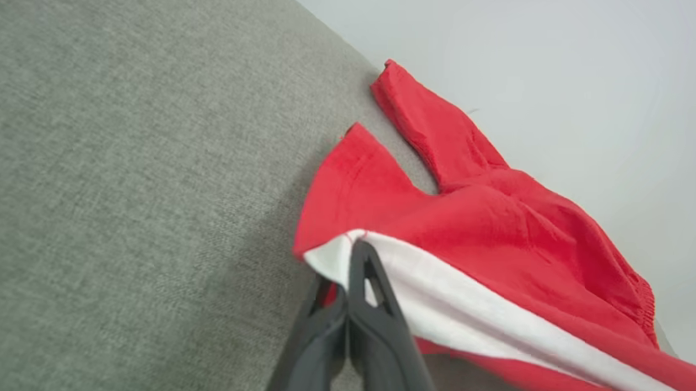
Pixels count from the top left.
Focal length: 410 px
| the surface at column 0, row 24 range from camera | 12.9 centimetres |
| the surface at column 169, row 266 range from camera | 12.2 centimetres |
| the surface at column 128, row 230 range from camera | 12.0 centimetres |
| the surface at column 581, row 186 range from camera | 66.3 centimetres |
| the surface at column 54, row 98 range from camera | 12.8 centimetres |
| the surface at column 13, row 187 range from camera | 10.5 centimetres |
